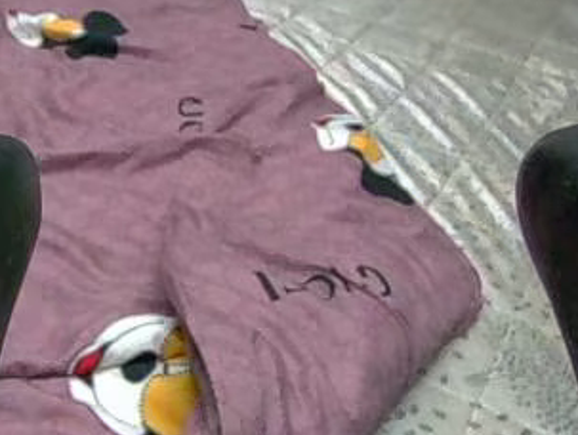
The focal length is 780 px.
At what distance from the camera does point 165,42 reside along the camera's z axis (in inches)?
31.72

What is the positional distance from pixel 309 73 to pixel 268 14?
23.0 cm

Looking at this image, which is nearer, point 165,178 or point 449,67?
point 165,178

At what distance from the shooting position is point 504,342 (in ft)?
1.861

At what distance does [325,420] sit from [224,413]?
59 millimetres

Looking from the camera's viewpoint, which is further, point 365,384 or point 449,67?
point 449,67

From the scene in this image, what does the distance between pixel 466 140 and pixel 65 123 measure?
1.294ft

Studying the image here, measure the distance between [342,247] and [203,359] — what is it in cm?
15.1

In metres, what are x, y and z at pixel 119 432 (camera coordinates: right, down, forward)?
(-0.088, 0.110, 0.412)

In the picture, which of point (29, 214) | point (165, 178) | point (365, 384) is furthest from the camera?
point (165, 178)

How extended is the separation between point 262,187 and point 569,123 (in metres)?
0.413

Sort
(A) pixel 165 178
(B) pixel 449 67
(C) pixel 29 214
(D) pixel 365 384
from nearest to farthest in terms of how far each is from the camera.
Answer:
(C) pixel 29 214
(D) pixel 365 384
(A) pixel 165 178
(B) pixel 449 67

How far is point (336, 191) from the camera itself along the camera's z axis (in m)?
0.624

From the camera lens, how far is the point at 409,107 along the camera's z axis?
83.0 cm

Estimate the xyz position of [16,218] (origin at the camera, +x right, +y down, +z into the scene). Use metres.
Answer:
(-0.034, 0.000, 0.095)

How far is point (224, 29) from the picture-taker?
85.9 cm

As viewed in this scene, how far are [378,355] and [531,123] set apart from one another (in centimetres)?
48.7

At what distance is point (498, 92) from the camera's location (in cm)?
89.8

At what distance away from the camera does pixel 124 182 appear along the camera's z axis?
59.5 cm

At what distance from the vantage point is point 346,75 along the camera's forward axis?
34.27 inches

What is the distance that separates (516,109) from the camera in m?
0.868

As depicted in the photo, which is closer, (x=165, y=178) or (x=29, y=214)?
(x=29, y=214)

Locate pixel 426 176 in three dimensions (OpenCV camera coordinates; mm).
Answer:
(125, -39, 726)
